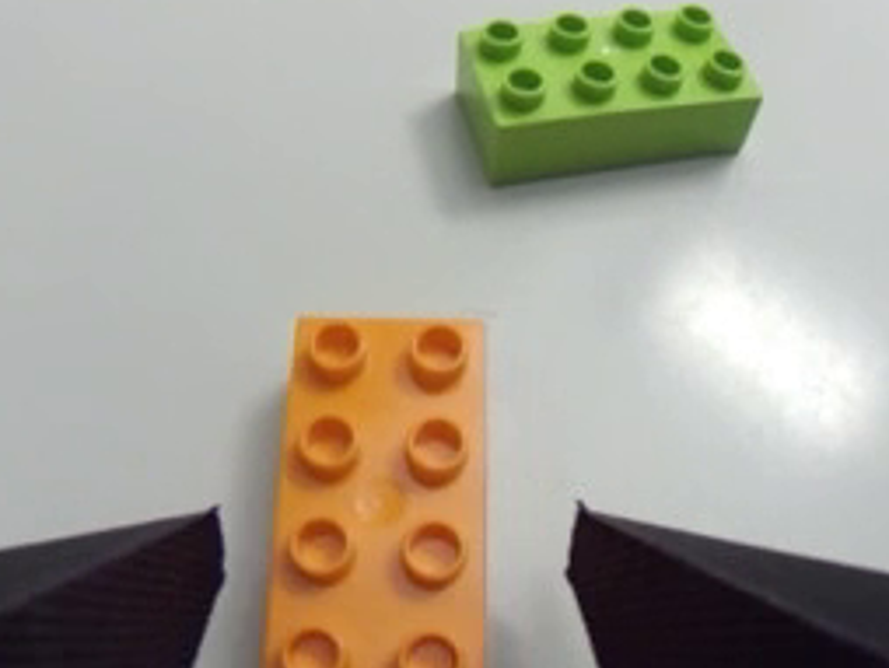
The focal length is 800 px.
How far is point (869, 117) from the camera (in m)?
0.180
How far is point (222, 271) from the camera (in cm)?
16.0
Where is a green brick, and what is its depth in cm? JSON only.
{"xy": [617, 89], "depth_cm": 15.8}
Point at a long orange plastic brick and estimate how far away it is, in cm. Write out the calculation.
Position in the image: (376, 585)
Opposite edges: (274, 519), (484, 519)
Span in the image = 484 - 274 = 210 px
Physical span ≈ 3.1 cm
Distance from the camera = focal length · physical span / span in the image = 800 · 3.1 / 210 = 11.8 cm
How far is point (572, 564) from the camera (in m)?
0.112
